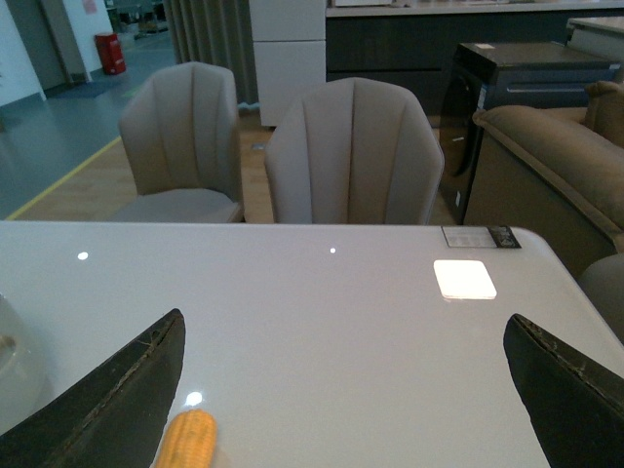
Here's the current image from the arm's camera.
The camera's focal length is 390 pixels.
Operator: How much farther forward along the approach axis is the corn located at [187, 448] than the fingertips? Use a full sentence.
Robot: Looking down the gripper's axis, the fingertips are behind the corn located at [187, 448] by 0.141 meters.
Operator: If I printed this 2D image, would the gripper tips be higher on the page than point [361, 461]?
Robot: Yes.
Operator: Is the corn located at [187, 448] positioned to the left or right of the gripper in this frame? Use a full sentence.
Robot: To grasp the corn located at [187, 448], the jaws have to slide left.
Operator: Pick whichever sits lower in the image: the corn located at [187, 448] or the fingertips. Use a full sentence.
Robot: In the image, the corn located at [187, 448] appears lower than the fingertips.
